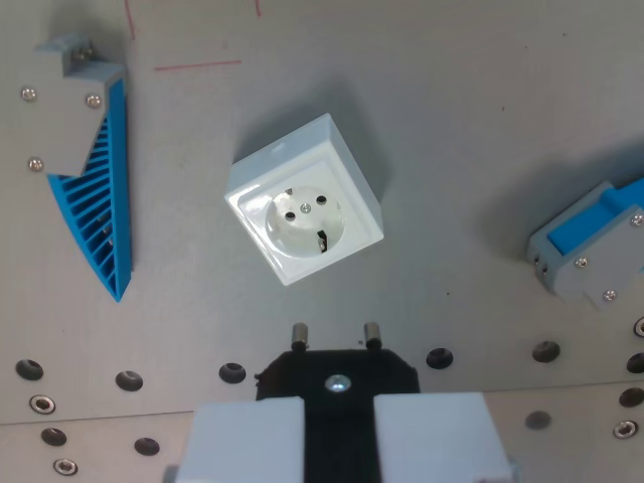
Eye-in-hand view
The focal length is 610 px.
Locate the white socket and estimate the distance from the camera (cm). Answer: (304, 213), 32.3 cm
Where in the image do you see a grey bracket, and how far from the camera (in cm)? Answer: (68, 105), 28.8 cm
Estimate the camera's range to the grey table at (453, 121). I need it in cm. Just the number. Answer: 33.5
